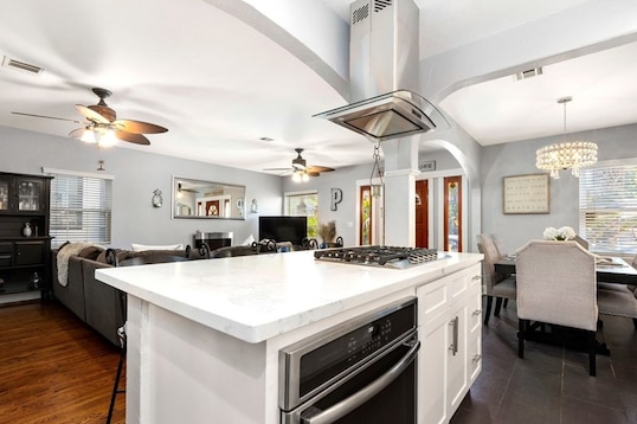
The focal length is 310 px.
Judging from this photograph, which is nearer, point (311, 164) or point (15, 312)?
point (15, 312)

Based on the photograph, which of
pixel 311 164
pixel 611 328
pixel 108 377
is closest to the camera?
pixel 108 377

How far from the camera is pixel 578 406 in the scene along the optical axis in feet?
6.05

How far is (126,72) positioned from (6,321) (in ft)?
10.5

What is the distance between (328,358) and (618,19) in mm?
2410

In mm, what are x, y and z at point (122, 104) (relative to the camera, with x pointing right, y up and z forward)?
(-2292, 1244, 3578)

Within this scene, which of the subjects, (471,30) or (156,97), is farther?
(156,97)

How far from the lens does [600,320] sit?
348 centimetres

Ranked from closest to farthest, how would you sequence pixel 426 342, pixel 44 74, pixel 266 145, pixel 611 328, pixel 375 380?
pixel 375 380, pixel 426 342, pixel 44 74, pixel 611 328, pixel 266 145

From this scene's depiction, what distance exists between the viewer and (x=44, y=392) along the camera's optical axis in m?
1.94

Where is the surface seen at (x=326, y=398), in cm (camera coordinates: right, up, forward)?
(2, -46, 73)

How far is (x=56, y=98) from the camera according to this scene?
334 cm

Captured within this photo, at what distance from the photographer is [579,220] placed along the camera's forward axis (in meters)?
4.41

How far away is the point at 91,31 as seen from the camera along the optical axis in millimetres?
2220

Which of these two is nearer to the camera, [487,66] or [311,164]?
[487,66]

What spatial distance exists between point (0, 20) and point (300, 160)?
3.63 m

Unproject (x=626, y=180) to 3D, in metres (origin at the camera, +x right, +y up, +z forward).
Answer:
(4.14, 0.41, 4.18)

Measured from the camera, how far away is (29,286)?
4252 millimetres

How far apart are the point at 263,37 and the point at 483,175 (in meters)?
4.34

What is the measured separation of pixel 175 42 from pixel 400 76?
1753mm

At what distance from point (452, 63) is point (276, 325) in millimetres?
2475

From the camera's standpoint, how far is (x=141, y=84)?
10.00 feet

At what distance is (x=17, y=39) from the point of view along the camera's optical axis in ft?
7.51
